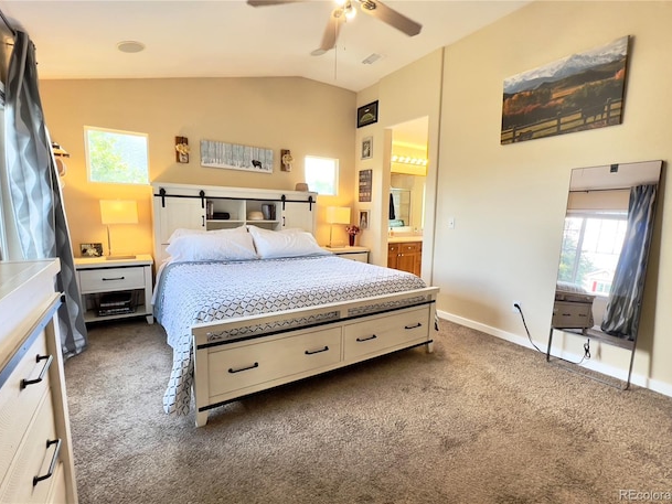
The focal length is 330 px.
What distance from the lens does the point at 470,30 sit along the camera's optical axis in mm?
3316

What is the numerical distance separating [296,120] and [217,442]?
409 centimetres

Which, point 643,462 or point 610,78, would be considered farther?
point 610,78

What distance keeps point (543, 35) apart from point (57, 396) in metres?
3.99

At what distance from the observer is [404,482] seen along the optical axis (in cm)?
152

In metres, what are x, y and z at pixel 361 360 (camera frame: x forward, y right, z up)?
(2.46, 0.19, -0.80)

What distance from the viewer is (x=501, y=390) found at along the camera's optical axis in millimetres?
2312

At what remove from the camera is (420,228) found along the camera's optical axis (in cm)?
616

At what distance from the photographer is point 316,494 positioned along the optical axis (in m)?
1.45

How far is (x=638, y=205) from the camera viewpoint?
236cm

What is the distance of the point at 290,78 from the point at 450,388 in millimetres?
4266

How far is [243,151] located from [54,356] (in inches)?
141

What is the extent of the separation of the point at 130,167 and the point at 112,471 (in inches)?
127

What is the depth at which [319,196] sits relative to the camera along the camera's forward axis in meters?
5.03

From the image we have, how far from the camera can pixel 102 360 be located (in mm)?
2691

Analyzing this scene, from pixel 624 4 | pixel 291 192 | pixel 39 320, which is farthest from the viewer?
pixel 291 192

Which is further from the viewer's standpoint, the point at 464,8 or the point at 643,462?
the point at 464,8

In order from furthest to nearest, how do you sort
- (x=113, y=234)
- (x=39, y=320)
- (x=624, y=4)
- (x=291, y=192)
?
(x=291, y=192)
(x=113, y=234)
(x=624, y=4)
(x=39, y=320)

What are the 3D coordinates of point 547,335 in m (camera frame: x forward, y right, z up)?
(2.96, 1.90, -0.75)

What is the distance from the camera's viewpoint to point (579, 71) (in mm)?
2605

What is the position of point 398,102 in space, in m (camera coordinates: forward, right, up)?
(4.26, 0.81, 1.93)

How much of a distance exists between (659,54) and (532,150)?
3.13 feet

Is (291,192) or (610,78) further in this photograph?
(291,192)
